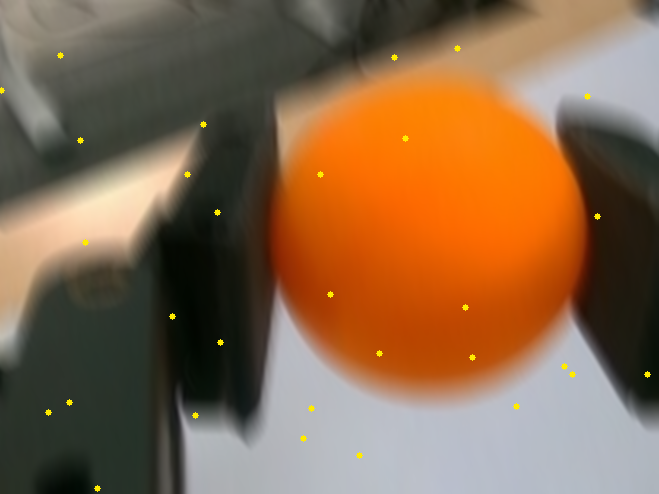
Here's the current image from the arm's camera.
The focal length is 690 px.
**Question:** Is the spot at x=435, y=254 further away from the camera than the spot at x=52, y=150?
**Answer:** Nope.

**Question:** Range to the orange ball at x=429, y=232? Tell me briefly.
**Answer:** The orange ball at x=429, y=232 sits about 83 mm away.

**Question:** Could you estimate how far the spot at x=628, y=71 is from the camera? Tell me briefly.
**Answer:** I'd estimate 529 mm.

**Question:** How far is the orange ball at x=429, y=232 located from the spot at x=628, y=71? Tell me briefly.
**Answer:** 519 mm or so.

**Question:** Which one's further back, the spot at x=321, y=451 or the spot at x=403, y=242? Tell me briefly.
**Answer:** The more distant is the spot at x=321, y=451.

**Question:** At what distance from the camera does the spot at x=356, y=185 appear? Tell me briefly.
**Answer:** Somewhere near 86 mm.

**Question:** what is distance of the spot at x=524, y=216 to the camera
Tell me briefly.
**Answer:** Approximately 85 mm.

